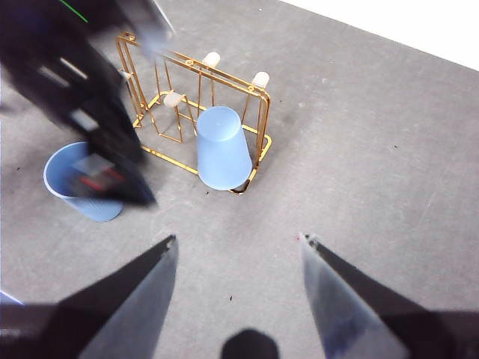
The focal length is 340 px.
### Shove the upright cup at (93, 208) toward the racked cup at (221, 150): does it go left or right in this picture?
Right

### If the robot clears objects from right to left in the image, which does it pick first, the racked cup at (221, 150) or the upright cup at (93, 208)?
The racked cup

